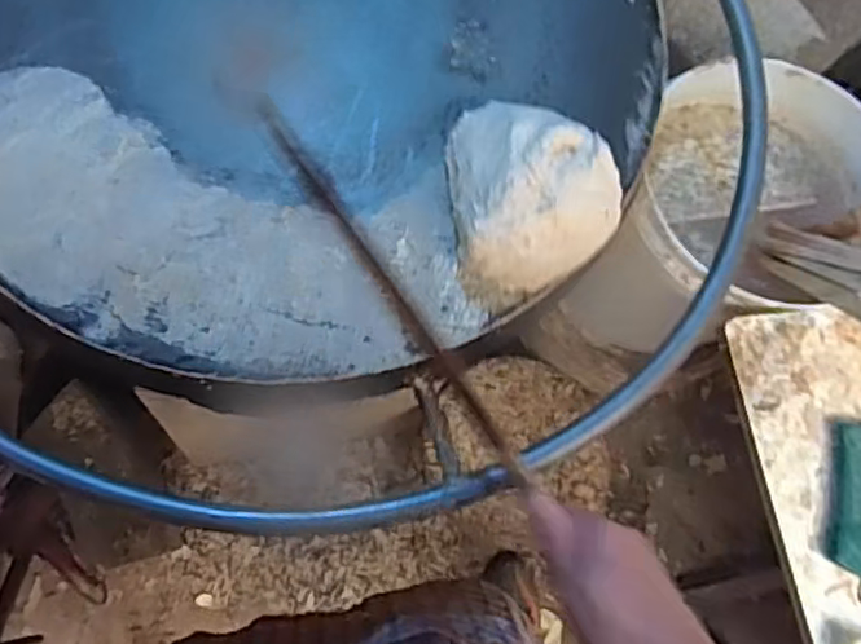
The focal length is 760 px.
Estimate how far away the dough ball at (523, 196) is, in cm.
54.3
